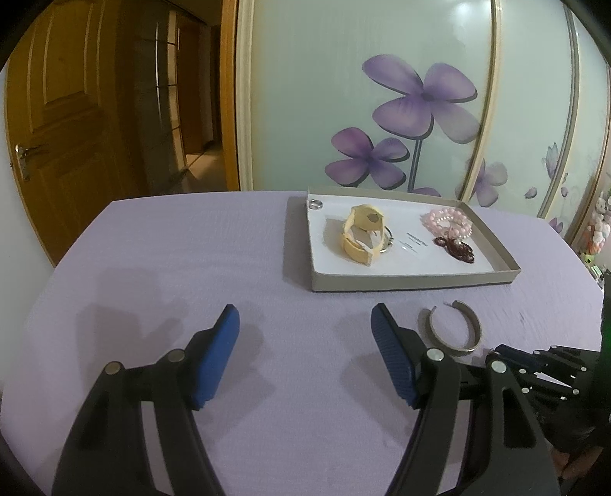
is the purple cloth @ (190, 249) further away than 0.2 m from cam
True or false?
Answer:
True.
What's the z-distance of the shallow grey cardboard tray @ (407, 280) from the camera (metres)?
Answer:
~0.220 m.
how far away is the spot at (408, 283) from the camera in this shot
(in metres)
Answer:
~0.223 m.
Depth ordering question: the spot at (235, 445) in front of the spot at (484, 326) relative to the camera? True or false?
Answer:
True.
Taking 0.9 m as the threshold, is the spot at (162, 137) beyond it from the camera? True or false?
Answer:
True.
From the camera, how far is the spot at (296, 333) (metres)?
Answer:
~0.193 m.
Determine the distance from the spot at (484, 326) to the spot at (408, 283). (in metres)
Answer:
~0.108 m.
